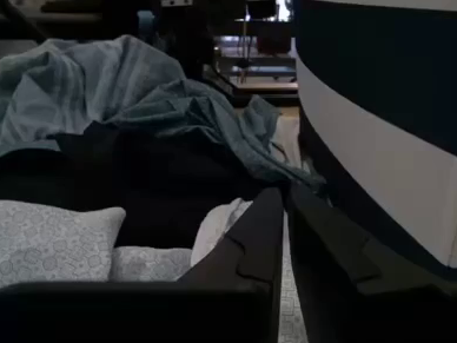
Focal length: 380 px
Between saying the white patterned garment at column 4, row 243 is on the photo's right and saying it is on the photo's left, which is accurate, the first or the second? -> the second
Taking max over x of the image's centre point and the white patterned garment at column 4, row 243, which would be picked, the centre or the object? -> the centre
